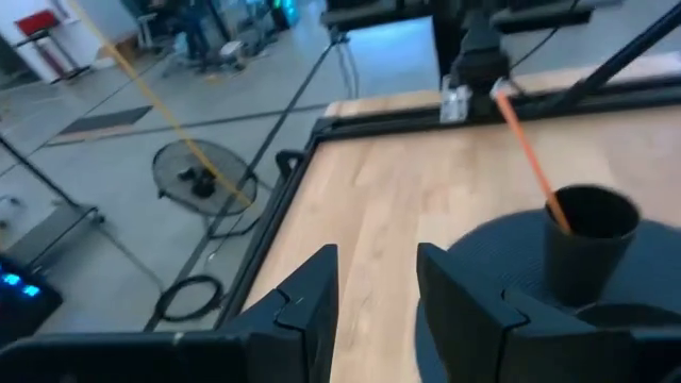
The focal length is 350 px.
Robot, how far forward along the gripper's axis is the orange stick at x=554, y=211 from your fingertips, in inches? roughly 8.6 in
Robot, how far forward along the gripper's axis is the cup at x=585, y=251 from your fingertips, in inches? roughly 7.3 in
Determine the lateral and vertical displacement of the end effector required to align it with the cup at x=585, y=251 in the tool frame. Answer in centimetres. right 21.5 cm and down 10.2 cm
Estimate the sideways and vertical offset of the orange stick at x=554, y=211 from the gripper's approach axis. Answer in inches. right 7.9 in and down 3.0 in
